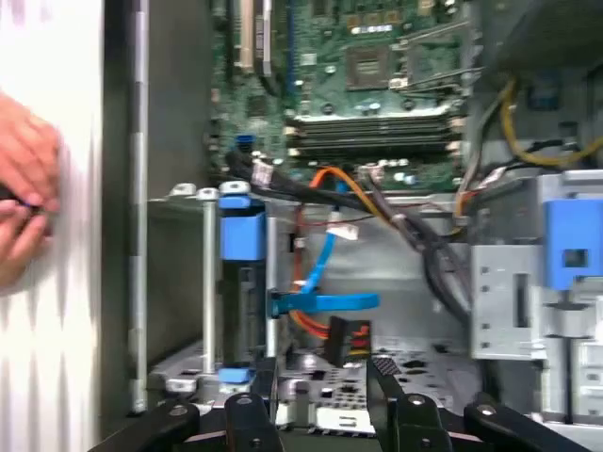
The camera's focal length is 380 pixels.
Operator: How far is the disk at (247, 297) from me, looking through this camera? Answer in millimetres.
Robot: Roughly 232 millimetres from the viewpoint.
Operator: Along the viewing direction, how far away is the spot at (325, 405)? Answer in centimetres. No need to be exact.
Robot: That's 21 centimetres.
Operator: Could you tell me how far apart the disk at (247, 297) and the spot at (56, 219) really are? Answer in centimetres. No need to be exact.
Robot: The distance is about 33 centimetres.
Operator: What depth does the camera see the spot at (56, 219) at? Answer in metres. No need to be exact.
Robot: Depth: 0.44 metres.
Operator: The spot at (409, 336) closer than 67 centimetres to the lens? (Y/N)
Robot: Y
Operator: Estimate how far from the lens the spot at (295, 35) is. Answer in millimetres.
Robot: Its depth is about 371 millimetres.
